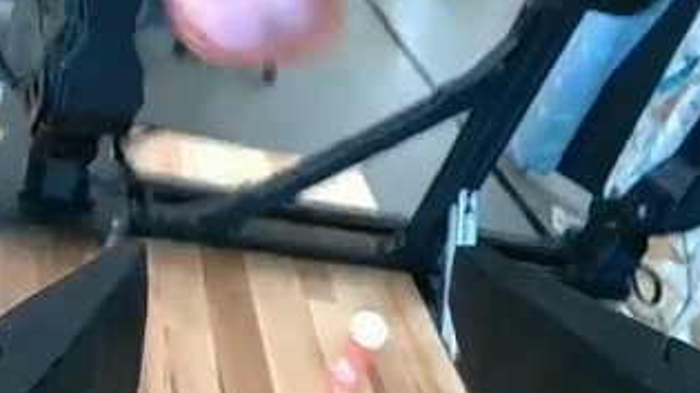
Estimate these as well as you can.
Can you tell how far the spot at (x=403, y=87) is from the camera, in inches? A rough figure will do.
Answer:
Approximately 130 in.
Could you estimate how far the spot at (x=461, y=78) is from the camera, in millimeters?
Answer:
Approximately 653 mm.
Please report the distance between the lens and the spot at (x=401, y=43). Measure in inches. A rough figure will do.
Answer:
Approximately 150 in.
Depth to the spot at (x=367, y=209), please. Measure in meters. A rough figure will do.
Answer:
Approximately 0.80 m.
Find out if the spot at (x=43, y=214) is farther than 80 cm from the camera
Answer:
No.
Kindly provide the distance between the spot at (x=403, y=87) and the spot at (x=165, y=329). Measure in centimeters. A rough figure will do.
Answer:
Approximately 283 cm.
